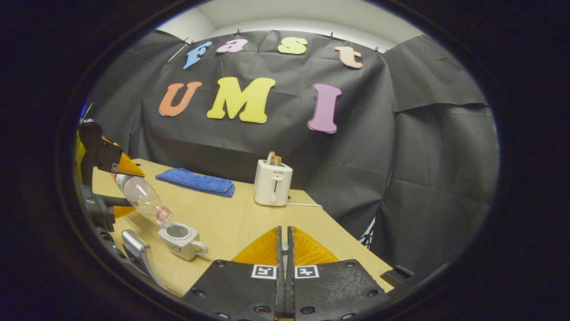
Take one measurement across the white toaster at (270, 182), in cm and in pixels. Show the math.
Real size ~ 13.8 cm
Opposite edges: (254, 180), (289, 186)
Size in pixels = sqrt((289 - 254)**2 + (186 - 180)**2) = 36 px
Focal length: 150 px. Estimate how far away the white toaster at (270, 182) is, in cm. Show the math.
Distance from the camera = focal length * real size / size in pixels = 150 * 13.8 / 36 = 57.5 cm
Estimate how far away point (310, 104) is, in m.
0.65
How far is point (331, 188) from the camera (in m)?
0.75
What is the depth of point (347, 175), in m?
0.73
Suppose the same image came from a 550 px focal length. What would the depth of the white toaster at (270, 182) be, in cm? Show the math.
Distance from the camera = focal length * real size / size in pixels = 550 * 13.8 / 36 = 210.8 cm
